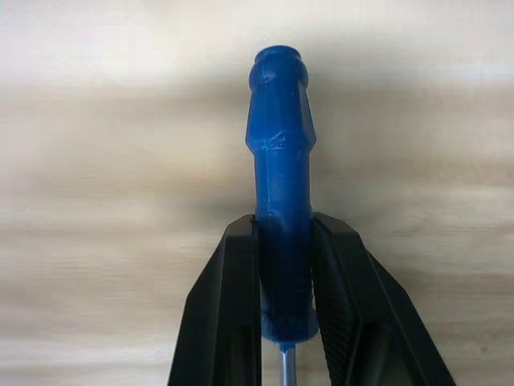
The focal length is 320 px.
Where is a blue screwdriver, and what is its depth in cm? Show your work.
Pixel: (279, 200)
Opposite edges: (280, 46), (282, 351)
Size in pixels = √((282 − 280)² + (351 − 46)²) = 305 px
Real size ≈ 8.8 cm
Distance from the camera = focal length × real size ÷ size in pixels = 320 × 8.8 ÷ 305 = 9.2 cm
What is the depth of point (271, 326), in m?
0.089
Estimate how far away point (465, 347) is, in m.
0.116
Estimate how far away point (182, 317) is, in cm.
6.3
